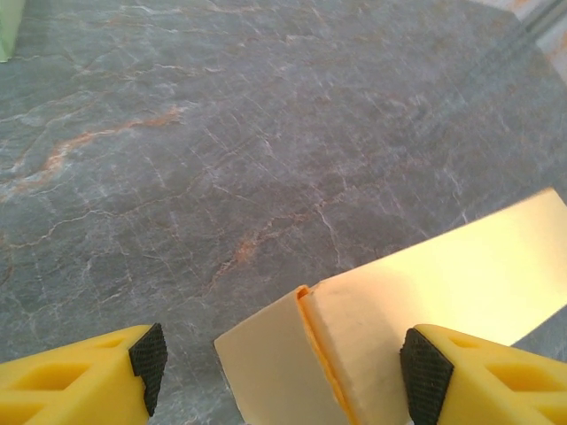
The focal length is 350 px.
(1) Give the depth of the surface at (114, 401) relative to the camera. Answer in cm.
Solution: 7 cm
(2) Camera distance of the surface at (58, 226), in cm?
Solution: 17 cm
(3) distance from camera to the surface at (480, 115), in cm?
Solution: 38 cm
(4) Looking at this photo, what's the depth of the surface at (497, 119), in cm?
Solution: 39 cm
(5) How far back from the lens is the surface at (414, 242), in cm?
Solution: 26 cm
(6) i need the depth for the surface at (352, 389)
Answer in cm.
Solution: 8 cm
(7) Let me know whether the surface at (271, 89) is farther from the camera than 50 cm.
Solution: no
